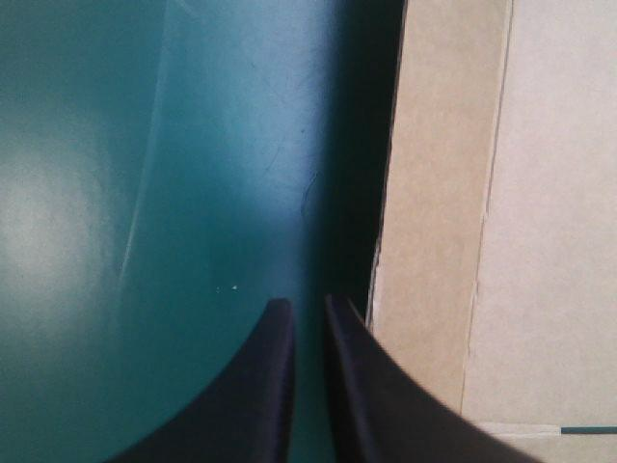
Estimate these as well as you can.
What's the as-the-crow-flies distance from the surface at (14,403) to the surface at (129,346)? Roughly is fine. 5 cm.
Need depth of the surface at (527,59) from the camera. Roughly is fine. 23 cm.
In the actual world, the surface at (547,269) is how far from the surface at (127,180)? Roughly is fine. 21 cm.
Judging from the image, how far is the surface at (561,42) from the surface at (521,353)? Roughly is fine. 15 cm.
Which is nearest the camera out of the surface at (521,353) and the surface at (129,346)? The surface at (129,346).
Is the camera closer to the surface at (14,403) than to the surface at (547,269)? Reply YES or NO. YES.
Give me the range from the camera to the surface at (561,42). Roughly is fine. 23 cm.
